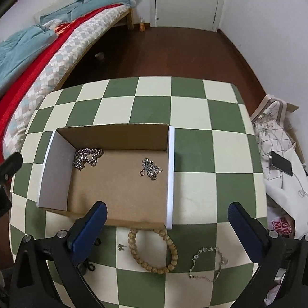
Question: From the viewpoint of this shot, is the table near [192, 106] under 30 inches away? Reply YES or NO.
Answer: YES.

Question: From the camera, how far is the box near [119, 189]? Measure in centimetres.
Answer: Looks like 21.5 centimetres.

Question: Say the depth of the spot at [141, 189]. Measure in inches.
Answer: 8.4 inches or so.

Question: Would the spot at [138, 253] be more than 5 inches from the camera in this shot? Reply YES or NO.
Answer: YES.

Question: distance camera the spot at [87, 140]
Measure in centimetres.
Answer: It's roughly 21.4 centimetres from the lens.

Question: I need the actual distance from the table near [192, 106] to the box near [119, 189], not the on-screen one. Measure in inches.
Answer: I get 8.0 inches.

